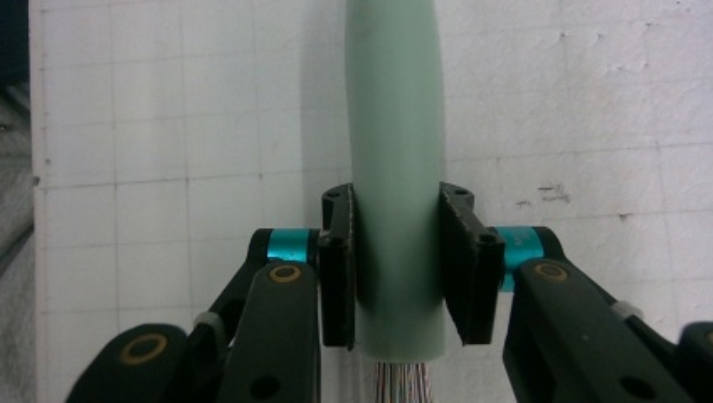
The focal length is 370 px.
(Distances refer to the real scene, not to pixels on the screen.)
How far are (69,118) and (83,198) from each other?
0.03 metres

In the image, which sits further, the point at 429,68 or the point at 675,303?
the point at 675,303

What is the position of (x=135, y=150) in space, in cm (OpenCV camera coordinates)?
(-7.0, -1.6, 11.5)

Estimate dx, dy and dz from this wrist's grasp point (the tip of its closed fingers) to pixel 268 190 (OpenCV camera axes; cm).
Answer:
(-3.6, -1.0, 0.0)

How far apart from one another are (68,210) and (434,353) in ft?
0.39

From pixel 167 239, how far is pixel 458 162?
0.304 feet

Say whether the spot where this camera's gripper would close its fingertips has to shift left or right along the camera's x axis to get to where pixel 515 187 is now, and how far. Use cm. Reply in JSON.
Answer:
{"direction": "right", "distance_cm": 3.9}

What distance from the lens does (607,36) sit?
110 millimetres

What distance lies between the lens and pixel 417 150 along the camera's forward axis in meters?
0.08

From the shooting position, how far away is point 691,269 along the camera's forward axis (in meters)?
0.11

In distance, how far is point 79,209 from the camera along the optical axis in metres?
0.12

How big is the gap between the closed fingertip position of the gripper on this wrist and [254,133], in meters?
0.05

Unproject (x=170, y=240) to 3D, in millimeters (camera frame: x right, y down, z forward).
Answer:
(-58, 12, 113)

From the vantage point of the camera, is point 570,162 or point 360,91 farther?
point 570,162

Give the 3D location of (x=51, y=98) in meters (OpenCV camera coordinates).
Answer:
(-0.099, -0.033, 0.118)

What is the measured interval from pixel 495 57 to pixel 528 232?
0.06m

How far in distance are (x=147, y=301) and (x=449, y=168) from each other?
0.10m

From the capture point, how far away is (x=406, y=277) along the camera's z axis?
0.247ft

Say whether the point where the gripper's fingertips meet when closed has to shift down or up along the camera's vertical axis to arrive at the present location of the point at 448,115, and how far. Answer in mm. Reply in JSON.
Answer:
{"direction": "up", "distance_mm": 33}

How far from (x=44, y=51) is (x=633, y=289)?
198mm

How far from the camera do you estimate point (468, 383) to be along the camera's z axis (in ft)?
0.35

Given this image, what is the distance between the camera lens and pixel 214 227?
0.11 m

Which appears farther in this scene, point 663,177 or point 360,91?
point 663,177

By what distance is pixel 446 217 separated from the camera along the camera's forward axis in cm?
7.8

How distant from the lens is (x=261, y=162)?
113 mm
